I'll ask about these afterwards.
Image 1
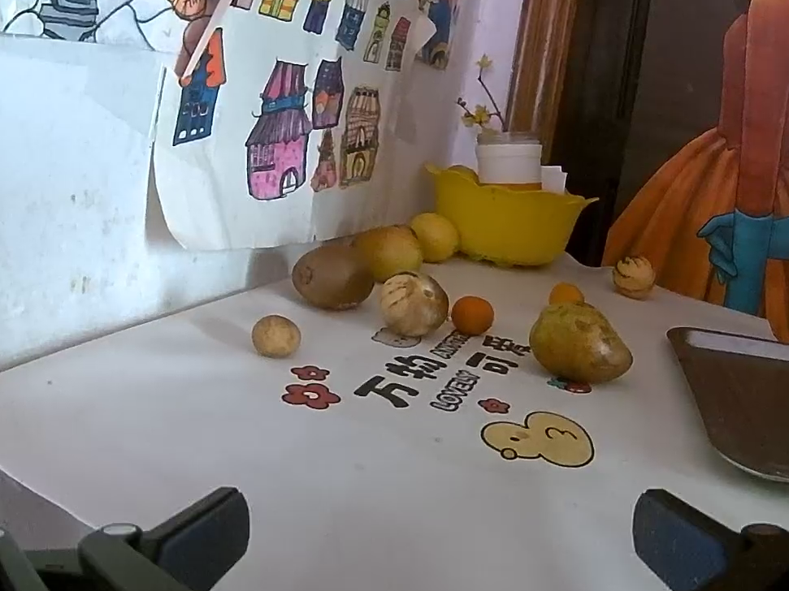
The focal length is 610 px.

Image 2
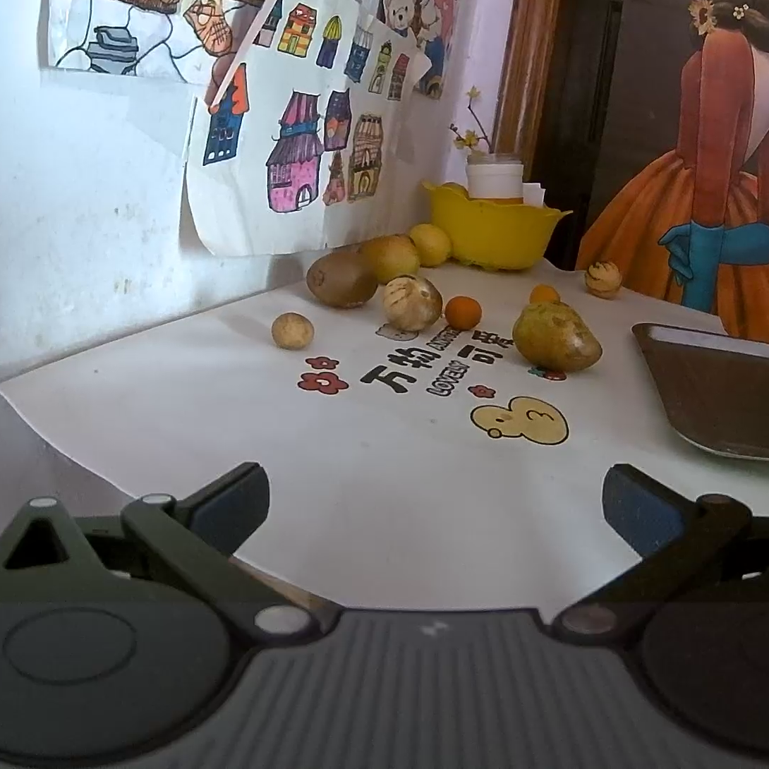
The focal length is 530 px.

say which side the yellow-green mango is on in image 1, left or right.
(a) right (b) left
(a)
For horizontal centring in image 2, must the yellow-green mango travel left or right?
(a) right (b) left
(b)
